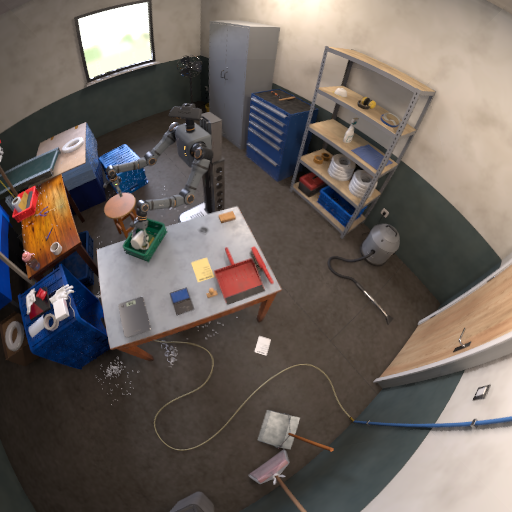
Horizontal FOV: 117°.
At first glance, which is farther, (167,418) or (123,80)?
(123,80)

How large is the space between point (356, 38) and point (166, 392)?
3573 mm

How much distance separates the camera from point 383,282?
8.071ft

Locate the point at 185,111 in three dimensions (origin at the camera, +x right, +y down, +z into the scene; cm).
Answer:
(-44.1, -90.4, 134.8)

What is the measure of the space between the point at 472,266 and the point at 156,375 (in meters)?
3.104

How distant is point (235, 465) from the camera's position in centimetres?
146.0

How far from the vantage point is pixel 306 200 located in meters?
2.881

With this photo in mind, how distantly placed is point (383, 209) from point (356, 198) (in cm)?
45.5

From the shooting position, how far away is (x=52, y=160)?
1.902m

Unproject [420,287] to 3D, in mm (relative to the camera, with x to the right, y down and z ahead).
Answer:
(1911, 366, 2467)

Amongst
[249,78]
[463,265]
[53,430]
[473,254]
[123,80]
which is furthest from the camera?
[123,80]

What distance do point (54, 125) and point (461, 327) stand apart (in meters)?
5.612

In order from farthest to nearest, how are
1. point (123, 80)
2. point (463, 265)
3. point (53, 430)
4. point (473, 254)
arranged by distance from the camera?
point (123, 80) → point (463, 265) → point (473, 254) → point (53, 430)

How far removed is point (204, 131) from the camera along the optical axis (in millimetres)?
1534

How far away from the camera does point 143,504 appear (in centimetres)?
114.7

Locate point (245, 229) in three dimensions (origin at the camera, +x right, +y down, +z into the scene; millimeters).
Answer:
(-72, -181, 1710)

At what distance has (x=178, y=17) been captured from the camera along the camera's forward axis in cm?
267.2

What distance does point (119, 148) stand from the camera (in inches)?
108.79

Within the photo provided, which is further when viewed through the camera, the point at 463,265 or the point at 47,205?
the point at 463,265

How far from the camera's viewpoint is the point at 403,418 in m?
1.157

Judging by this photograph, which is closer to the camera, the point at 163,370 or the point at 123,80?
the point at 163,370

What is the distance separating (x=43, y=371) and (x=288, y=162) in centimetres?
356.6

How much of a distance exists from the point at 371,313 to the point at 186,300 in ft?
5.892
